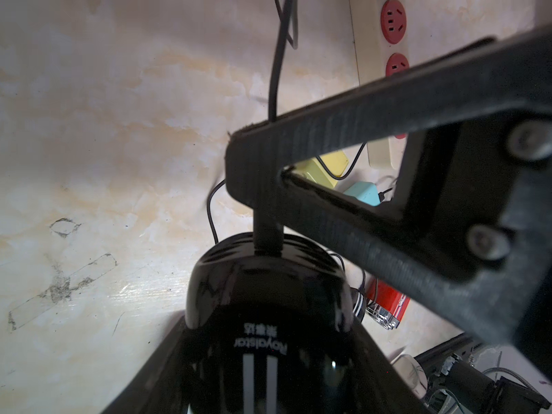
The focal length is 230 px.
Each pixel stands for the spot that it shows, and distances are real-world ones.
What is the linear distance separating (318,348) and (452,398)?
1.792 ft

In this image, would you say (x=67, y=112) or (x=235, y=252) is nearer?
(x=235, y=252)

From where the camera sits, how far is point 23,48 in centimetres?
12.2

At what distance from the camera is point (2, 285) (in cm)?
13.4

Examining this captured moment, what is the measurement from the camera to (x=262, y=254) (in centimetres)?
7.2

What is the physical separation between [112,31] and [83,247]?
13.7 cm

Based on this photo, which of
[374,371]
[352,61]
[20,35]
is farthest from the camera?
[352,61]

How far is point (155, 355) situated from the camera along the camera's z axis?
0.235 feet

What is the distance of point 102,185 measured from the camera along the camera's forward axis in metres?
0.152

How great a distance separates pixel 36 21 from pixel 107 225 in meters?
0.120

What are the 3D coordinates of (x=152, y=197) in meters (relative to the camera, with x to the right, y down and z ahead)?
(-0.094, -0.007, 0.169)

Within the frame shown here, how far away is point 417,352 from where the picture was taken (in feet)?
1.396

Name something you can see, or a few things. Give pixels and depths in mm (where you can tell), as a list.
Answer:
- power strip [372,54]: 235 mm
- black plug [266,238]
- black electric shaver [265,287]: 67 mm

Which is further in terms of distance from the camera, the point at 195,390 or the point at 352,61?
the point at 352,61

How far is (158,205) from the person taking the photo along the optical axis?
172 millimetres

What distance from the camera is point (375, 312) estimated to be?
0.998ft

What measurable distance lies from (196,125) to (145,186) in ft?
0.192

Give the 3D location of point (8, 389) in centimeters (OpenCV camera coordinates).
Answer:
(-17.5, 11.2, 14.3)
